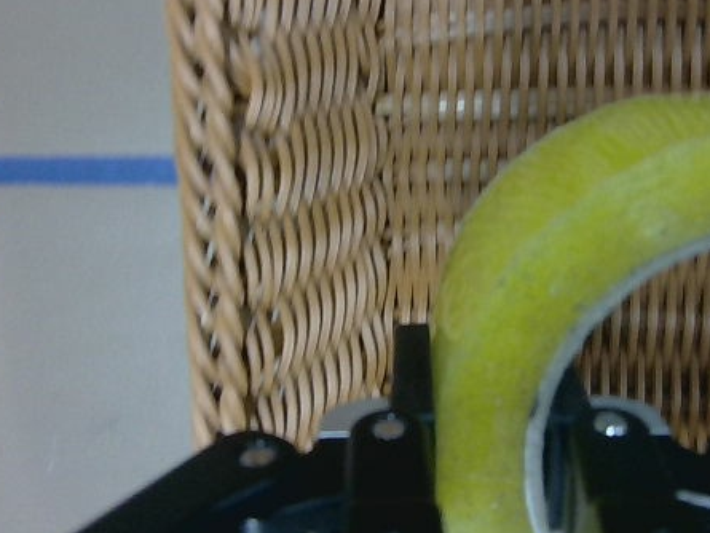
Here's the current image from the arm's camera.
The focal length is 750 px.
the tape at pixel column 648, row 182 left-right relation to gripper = right
